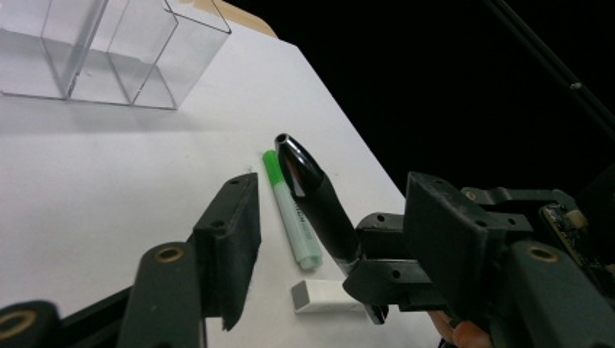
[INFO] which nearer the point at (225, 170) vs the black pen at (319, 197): The black pen at (319, 197)
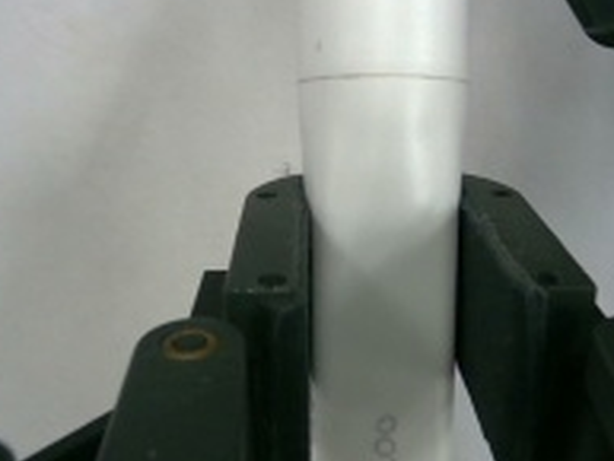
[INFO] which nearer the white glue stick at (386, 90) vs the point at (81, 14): The white glue stick at (386, 90)
